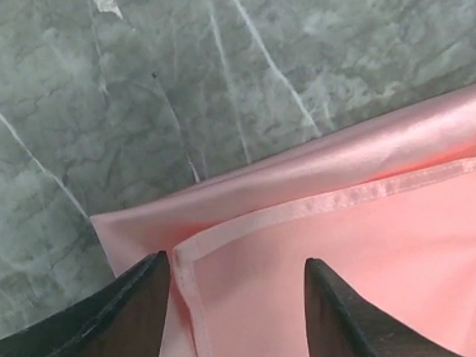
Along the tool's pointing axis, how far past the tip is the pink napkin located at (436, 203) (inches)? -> 2.7 in
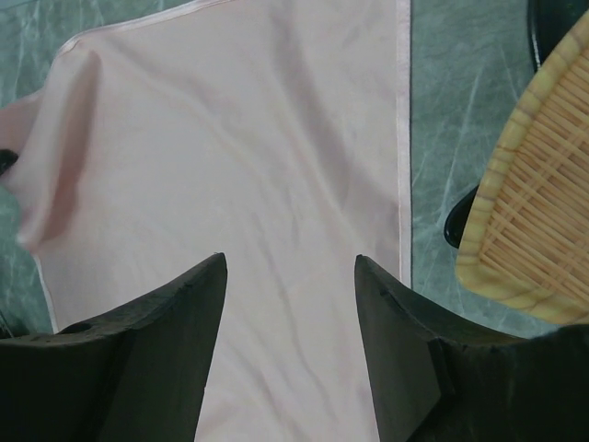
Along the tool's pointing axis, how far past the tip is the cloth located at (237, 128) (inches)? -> 6.5 in
